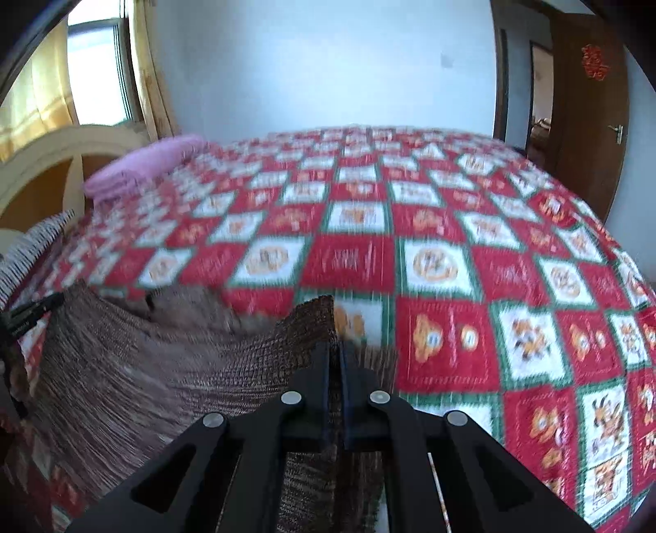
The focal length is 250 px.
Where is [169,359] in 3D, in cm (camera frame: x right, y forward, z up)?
(-15.2, 19.4, -7.3)

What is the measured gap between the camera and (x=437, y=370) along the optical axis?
0.177 meters

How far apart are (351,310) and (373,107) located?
1865mm

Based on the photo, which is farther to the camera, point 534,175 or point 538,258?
point 534,175

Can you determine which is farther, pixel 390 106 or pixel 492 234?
pixel 390 106

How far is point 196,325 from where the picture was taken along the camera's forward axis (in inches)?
8.68

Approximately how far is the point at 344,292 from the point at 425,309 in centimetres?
7.9

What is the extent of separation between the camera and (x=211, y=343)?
0.662ft

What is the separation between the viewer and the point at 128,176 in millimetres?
690

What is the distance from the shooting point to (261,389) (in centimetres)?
16.5

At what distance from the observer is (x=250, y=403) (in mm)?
160

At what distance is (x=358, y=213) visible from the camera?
344 millimetres

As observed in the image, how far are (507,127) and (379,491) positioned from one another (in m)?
4.054

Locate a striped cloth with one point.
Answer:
(37, 246)

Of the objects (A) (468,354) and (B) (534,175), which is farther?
(B) (534,175)

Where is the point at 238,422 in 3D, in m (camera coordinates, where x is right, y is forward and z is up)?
(-0.029, 0.066, -0.044)

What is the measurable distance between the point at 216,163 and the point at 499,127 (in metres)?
2.121

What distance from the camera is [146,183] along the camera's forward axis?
723 millimetres
